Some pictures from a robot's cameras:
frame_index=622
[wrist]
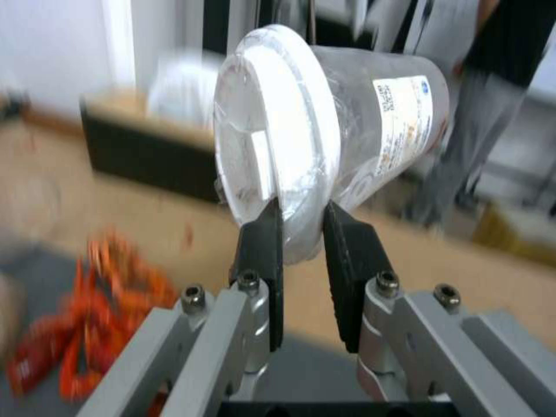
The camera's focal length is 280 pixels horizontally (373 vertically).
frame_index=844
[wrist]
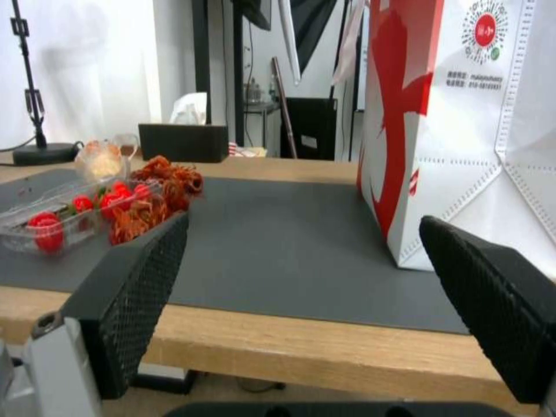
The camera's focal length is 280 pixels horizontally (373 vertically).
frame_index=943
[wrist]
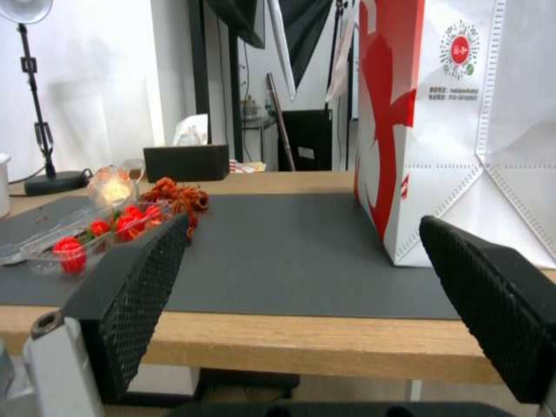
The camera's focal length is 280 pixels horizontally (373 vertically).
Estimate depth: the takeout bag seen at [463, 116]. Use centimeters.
Close to 30.5 cm.
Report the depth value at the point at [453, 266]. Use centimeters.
About 10.1 cm.
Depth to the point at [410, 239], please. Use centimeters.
Depth: 33.8 cm.
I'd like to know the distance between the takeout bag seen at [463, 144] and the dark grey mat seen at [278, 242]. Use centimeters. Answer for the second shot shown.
Looks like 22.3 cm.
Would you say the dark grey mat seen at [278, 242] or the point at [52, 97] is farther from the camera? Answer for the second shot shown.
The point at [52, 97] is further away.
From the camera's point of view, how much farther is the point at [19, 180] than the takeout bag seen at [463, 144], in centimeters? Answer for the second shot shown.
That's about 31.9 cm.
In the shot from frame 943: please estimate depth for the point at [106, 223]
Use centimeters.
Roughly 46.4 cm.
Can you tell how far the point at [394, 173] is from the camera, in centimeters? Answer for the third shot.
That's 34.7 cm.
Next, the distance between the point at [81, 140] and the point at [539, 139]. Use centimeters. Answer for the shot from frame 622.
Best guess: 275.7 cm.
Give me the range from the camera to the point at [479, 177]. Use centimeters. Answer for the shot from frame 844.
28.5 cm.
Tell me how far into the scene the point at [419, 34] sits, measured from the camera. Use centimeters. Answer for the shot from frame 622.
Around 185.9 cm.
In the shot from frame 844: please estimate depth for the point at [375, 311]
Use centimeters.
Looks like 25.6 cm.
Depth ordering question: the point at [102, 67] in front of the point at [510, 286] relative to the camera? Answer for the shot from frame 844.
Nope
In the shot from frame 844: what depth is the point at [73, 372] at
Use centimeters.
Estimated at 6.2 cm.
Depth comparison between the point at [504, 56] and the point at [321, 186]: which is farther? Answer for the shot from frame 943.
The point at [321, 186], it's more distant.
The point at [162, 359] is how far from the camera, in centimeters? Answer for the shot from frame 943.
The depth is 26.4 cm.
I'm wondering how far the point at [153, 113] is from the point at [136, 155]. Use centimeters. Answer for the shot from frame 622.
About 5.7 cm, straight-line.
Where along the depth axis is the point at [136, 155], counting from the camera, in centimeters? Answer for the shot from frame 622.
It's about 40.3 cm away.
